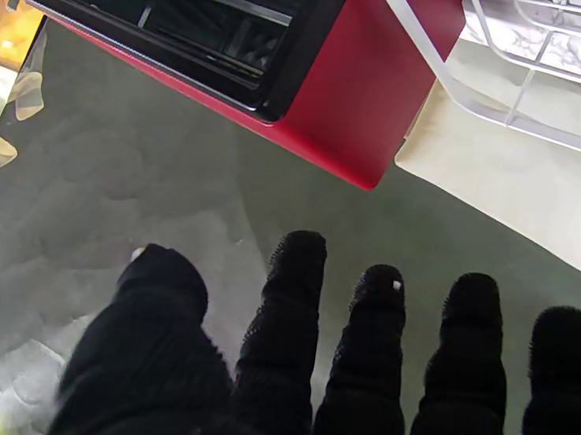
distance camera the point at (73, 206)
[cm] 88.7 cm
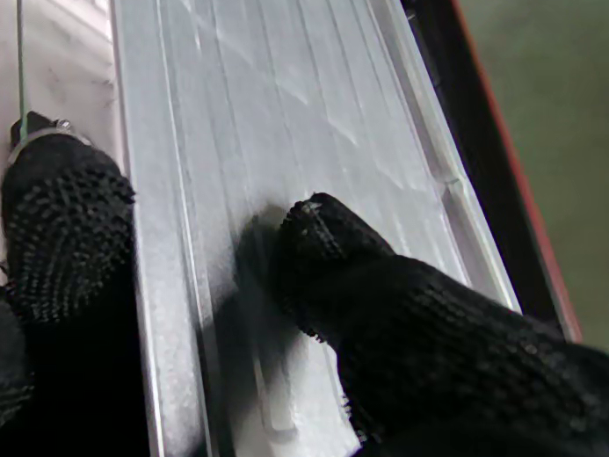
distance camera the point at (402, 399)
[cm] 6.7 cm
